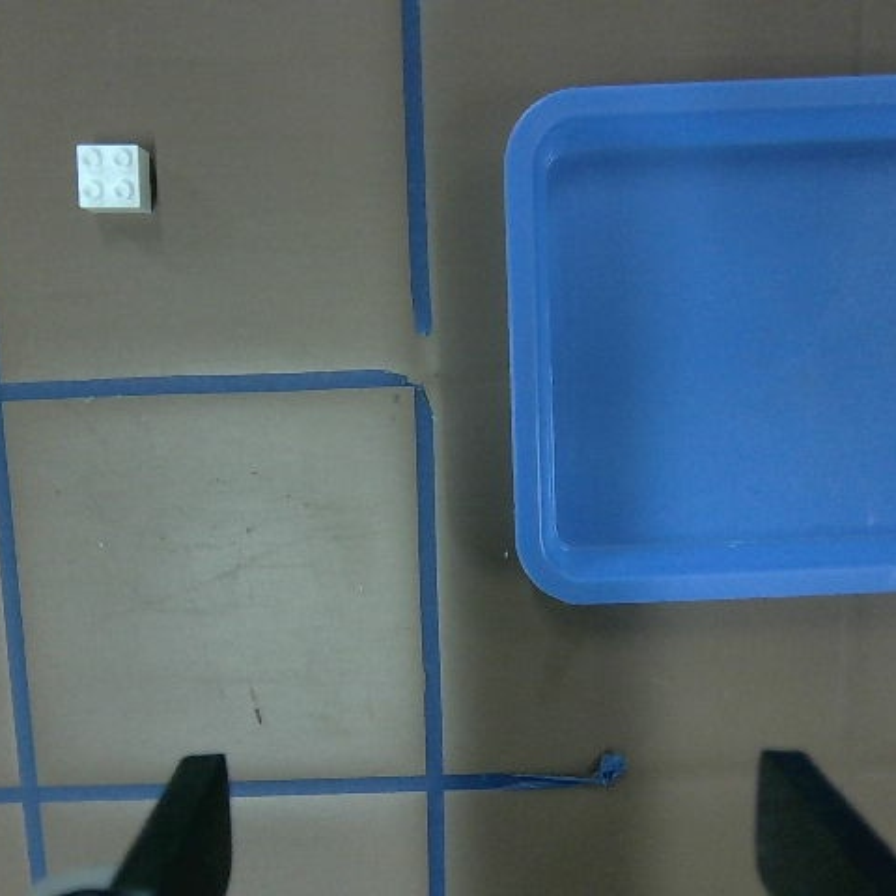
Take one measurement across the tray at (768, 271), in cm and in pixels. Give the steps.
Real span: about 26.3 cm
Edges: (762, 83), (778, 595)
Span in the image = sqrt((778 - 762)^2 + (595 - 83)^2) = 512 px
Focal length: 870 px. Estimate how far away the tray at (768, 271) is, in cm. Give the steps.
Depth = focal length * real span / span in the image = 870 * 26.3 / 512 = 44.7 cm
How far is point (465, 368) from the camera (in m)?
0.481
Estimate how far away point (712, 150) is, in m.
0.463
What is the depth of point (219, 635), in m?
0.502
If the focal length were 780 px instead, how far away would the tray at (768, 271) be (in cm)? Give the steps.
Depth = focal length * real span / span in the image = 780 * 26.3 / 512 = 40.1 cm
